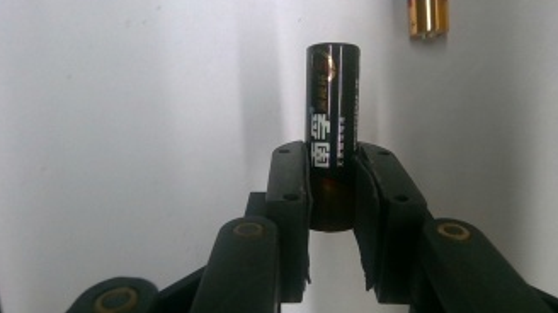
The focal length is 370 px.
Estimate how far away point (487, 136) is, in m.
0.151
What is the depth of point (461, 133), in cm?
15.1
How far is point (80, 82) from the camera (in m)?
0.141
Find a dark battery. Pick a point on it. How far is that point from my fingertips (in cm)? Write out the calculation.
Where the fingertips would meet: at (329, 186), depth ≈ 11.2 cm
Dark battery: at (332, 131), depth ≈ 8.9 cm
Forward = object depth - fingertip depth = 8.9 - 11.2 = -2.3 cm
Right of the fingertips ≈ -0.1 cm
Down from the fingertips ≈ -1.4 cm
Total distance = √(forward² + right² + down²) = √((-2.3)² + (-0.1)² + (-1.4)²) = 2.7 cm
